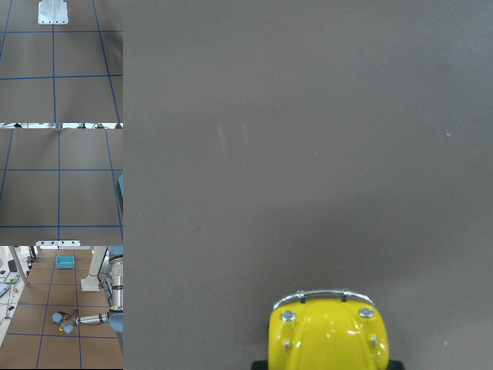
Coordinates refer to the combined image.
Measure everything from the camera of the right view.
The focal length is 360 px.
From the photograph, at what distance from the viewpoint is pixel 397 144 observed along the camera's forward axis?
0.195 m

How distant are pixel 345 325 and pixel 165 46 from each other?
171 mm

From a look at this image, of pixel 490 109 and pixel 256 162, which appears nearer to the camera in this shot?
pixel 256 162

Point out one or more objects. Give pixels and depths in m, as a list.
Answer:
- brown table [285,116]: 0.193 m

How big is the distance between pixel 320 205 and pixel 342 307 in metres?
0.058

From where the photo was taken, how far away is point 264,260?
172mm

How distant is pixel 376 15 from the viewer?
215mm

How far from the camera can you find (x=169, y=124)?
0.185 m

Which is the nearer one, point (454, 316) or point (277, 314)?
point (277, 314)

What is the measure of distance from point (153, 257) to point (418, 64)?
178 mm

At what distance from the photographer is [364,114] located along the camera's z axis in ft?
0.649

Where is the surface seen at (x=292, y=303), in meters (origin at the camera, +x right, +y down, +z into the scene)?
(-0.006, 0.048, 0.143)

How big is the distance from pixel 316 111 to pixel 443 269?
105mm

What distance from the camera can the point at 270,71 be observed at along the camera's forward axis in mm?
199

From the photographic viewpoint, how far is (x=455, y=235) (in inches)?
7.30

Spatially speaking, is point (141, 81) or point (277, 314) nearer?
point (277, 314)

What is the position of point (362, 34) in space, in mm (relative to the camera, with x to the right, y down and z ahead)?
(32, -88, 211)

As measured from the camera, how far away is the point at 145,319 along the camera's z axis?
0.161m
